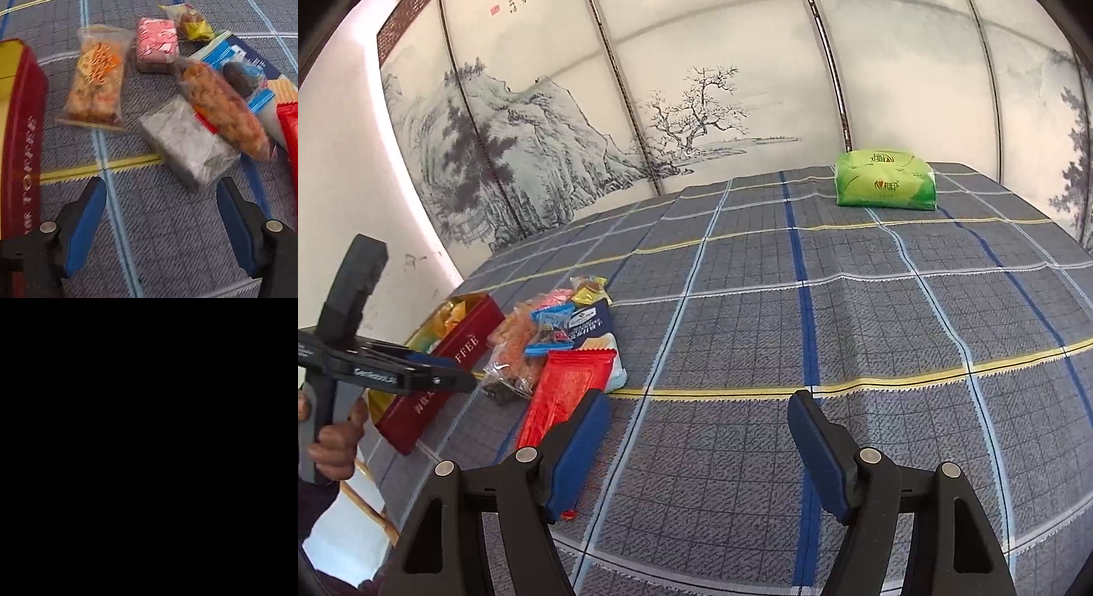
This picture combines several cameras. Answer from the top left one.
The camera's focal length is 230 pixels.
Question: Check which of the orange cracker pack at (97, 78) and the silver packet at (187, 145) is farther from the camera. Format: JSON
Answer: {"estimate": "orange cracker pack"}

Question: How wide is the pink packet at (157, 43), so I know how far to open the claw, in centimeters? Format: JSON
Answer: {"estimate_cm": 3.4}

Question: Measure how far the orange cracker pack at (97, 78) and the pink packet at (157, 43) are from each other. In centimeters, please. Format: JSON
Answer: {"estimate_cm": 5.5}

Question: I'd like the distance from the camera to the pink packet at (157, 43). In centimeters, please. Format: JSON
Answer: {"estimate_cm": 17.6}

